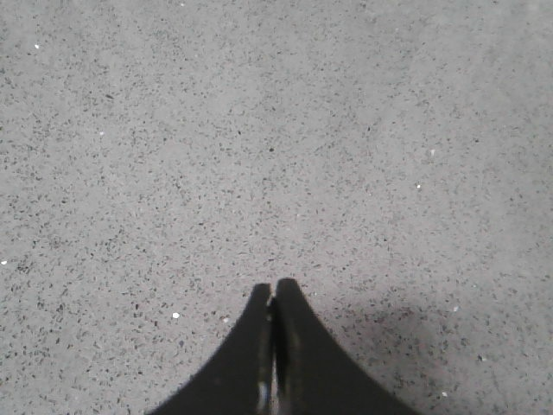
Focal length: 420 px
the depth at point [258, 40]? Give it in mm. about 351 mm
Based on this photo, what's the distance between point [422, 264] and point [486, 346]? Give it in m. about 0.054 m
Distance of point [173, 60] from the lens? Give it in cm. about 33.6 cm
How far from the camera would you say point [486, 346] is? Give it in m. about 0.239 m
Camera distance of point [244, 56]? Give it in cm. about 34.2 cm
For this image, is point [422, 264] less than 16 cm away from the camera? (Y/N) N
